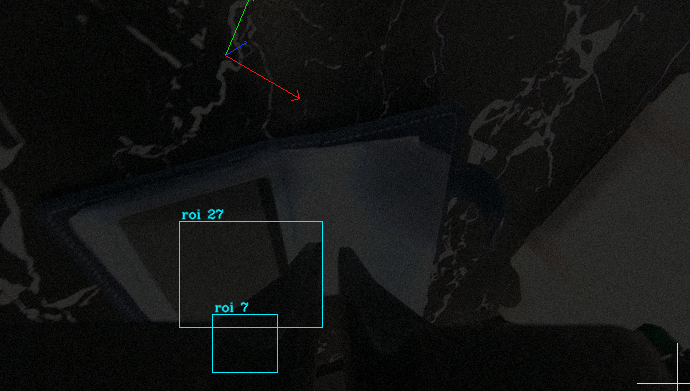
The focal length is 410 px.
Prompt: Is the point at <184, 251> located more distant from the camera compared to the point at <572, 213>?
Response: No

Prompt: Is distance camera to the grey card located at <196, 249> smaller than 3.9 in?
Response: No

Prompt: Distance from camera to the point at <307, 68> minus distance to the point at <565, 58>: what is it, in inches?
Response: -1.5

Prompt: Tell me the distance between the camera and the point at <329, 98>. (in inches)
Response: 5.9

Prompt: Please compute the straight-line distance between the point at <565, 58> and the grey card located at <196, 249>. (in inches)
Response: 6.8

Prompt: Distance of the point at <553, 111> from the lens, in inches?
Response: 7.8

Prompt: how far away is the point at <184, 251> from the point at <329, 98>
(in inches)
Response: 3.2

